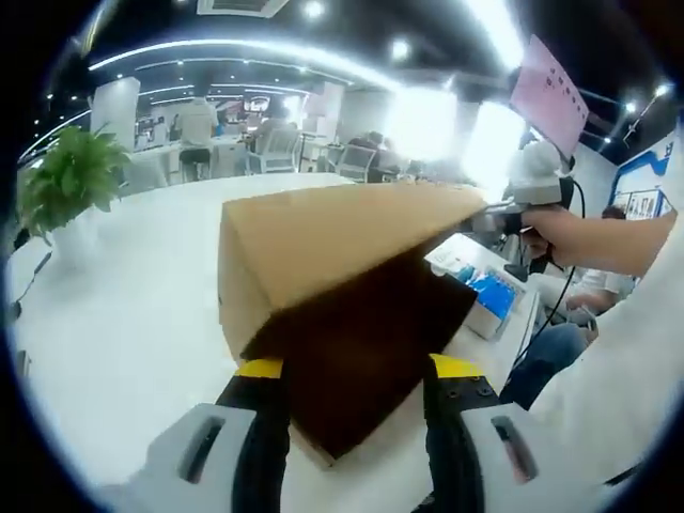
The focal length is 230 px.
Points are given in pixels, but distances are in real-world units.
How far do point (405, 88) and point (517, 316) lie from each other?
4.991 m

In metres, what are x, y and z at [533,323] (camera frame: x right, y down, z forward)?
(0.448, 0.157, 0.415)

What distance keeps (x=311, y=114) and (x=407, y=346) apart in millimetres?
3762

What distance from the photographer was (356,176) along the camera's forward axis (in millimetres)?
2962

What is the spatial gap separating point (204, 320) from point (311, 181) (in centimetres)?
86.2

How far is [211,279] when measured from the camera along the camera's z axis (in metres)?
0.336

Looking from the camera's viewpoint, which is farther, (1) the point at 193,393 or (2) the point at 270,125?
(2) the point at 270,125

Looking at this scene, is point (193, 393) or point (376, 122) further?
point (376, 122)

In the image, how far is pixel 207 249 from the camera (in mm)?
405

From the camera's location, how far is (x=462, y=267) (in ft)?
1.360

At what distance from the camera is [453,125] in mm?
3464

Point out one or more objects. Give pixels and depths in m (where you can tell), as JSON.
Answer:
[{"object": "blue tissue pack", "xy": [494, 294], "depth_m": 0.361}, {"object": "potted plant", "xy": [70, 182]}, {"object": "brown cardboard shoe box", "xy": [353, 321], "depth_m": 0.304}, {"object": "white table", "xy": [118, 321]}]

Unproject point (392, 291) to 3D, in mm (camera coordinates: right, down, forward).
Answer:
(63, 50, 362)

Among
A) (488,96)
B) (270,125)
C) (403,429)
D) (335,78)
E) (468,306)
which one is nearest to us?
(403,429)

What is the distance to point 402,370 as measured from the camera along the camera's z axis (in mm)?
260

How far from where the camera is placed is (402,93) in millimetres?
3735

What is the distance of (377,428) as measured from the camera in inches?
7.73

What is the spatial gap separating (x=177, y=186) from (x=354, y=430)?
3.426ft
